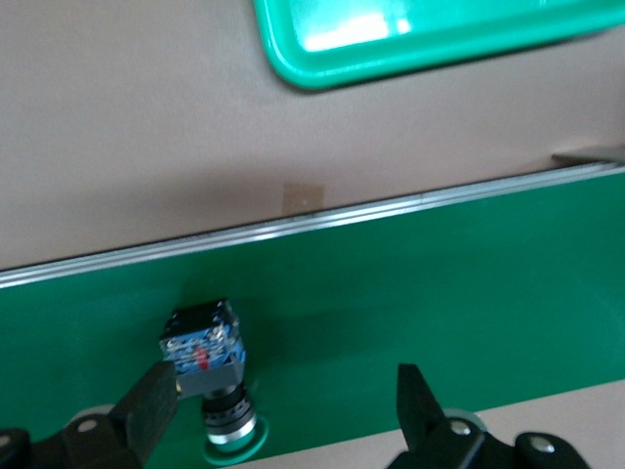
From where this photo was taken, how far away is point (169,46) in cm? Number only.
23.5
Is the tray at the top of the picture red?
No, the tray is green.
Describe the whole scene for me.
A green belt-like surface with a silver metal edge runs across the view, with a light beige surface on either side of it. A small device with a blue part and a dark ribbed section is near the left black gripper finger, and a second black finger is at the bottom right. Part of a shiny green tray is visible at the top.
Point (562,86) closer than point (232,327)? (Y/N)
N
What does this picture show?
It shows a robot gripper's black fingers over a green surface, with a small electrical-looking part by the left finger and a green tray at the top.
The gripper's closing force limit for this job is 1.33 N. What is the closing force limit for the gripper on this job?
The closing force limit is 1.33 N.
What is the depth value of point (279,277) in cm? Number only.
21.4
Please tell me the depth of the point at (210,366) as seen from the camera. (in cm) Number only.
19.7
